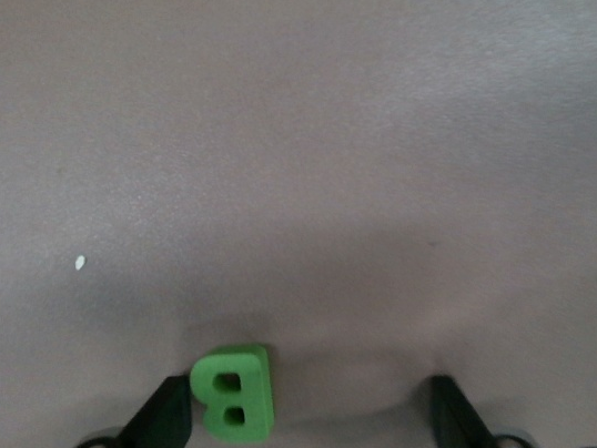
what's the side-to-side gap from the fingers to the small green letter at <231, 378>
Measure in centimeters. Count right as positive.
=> -2.6
